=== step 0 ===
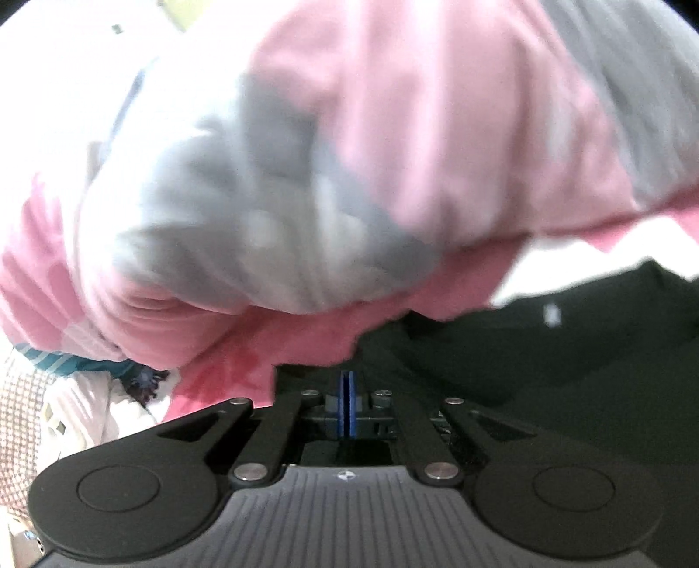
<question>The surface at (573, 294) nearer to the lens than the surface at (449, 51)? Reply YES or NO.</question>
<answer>NO</answer>
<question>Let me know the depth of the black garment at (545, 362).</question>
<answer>Roughly 17.3 centimetres</answer>
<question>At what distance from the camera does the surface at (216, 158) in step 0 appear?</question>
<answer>Roughly 13.9 centimetres</answer>
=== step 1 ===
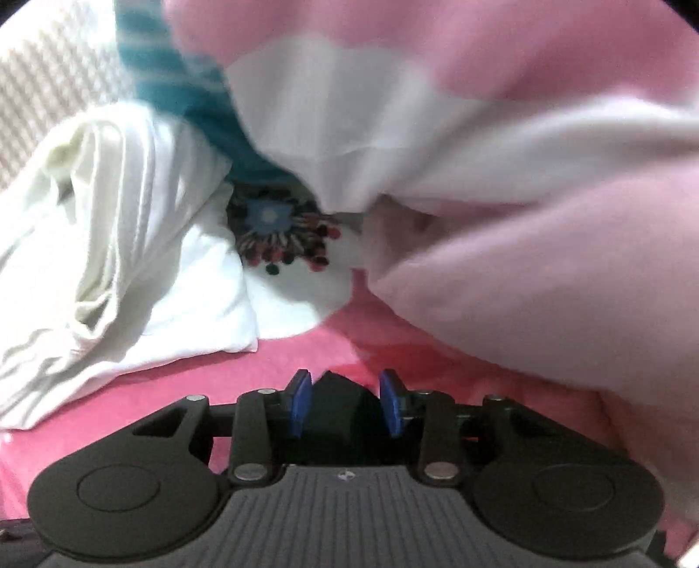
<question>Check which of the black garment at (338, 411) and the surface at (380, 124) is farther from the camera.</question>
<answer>The black garment at (338, 411)</answer>
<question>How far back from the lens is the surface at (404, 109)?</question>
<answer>Roughly 9.0 centimetres</answer>
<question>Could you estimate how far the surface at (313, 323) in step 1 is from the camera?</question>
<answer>Roughly 21.6 centimetres</answer>
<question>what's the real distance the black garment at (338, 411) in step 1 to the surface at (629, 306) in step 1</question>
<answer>Roughly 13.4 centimetres</answer>
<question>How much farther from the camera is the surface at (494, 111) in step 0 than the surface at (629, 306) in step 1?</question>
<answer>7.5 centimetres</answer>
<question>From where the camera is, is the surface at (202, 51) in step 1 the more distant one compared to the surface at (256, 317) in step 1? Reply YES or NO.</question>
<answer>NO</answer>
